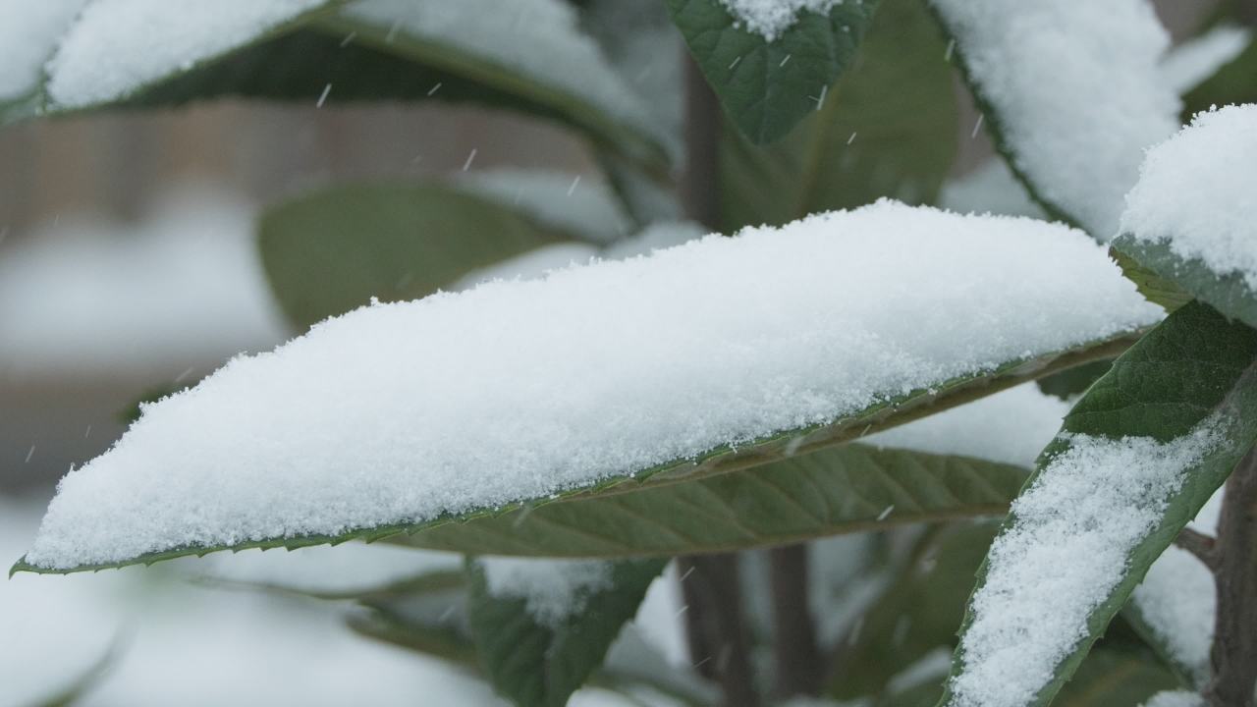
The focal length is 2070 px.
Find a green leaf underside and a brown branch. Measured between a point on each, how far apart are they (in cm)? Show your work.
Green leaf underside: at (696, 464), depth ~ 26.7 cm
Brown branch: at (793, 625), depth ~ 45.3 cm
Offset in the image plane ~ 5.3 cm
Depth offset = 45.3 - 26.7 = 18.6 cm
Distance = sqrt(offset in the image plane**2 + depth offset**2) = sqrt(5.3**2 + 18.6**2) = 19.3 cm
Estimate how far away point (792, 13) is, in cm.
29.9
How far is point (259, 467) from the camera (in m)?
0.258
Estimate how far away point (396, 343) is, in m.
0.268
